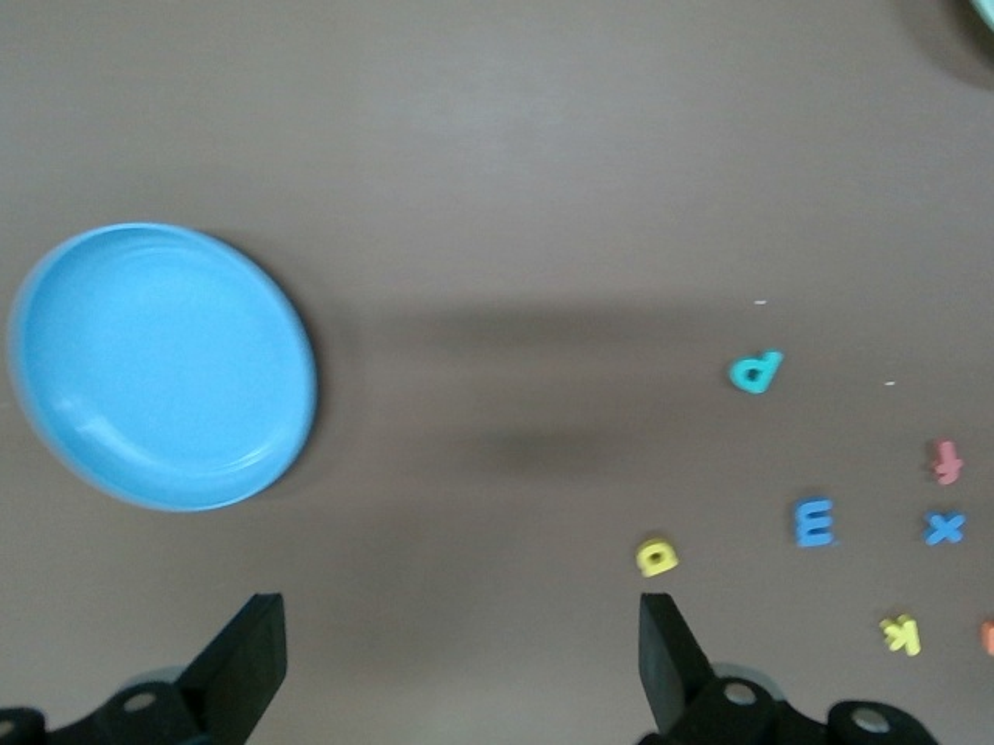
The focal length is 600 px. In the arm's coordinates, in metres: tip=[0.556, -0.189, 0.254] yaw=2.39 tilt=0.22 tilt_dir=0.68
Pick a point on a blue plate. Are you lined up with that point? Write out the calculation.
Blue plate: at (163, 360)
Where the gripper would land: (498, 355)
Offset right in the picture: about -0.230 m
Offset up in the picture: about 0.000 m
Picture right, in the arm's axes = (cos(yaw), sin(yaw)) = (cos(2.39), sin(2.39)) = (-0.731, 0.683)
Picture up, in the arm's axes = (-sin(yaw), cos(yaw)) = (-0.683, -0.731)
Move = offset right * picture right + offset up * picture up = -0.230 * (-0.731, 0.683) + 0.000 * (-0.683, -0.731) = (0.168, -0.157) m
Target = tip + move = (0.556, -0.189) + (0.168, -0.157) = (0.724, -0.346) m
Distance to move = sqrt(0.168^2 + (-0.157)^2) = 0.230 m
Lined up (within 0.02 m)? 0.230 >= 0.02, so no
